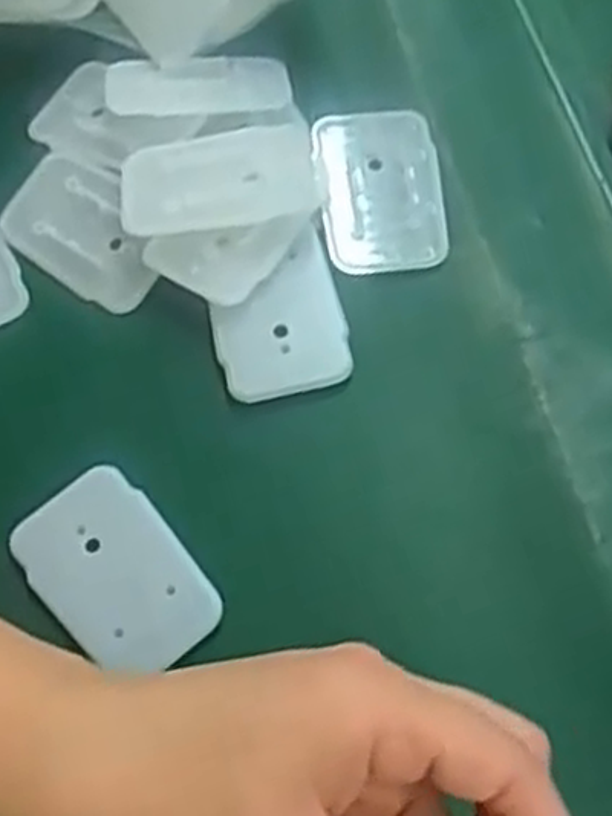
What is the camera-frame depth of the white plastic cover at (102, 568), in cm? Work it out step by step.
Edge pixels: (51, 497), (179, 661)
True span parallel to the image plane ≈ 6.6 cm
Span in the image = √((179 - 51)² + (661 - 497)²) = 208 px
Focal length ≈ 1130 px
Depth = focal length · true span / span in the image = 1130 · 6.6 / 208 = 35.9 cm
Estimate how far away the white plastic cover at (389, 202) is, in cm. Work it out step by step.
Edge pixels: (371, 112), (390, 273)
True span parallel to the image plane ≈ 6.0 cm
Span in the image = √((390 - 371)² + (273 - 112)²) = 162 px
Depth = focal length · true span / span in the image = 1130 · 6.0 / 162 = 41.9 cm
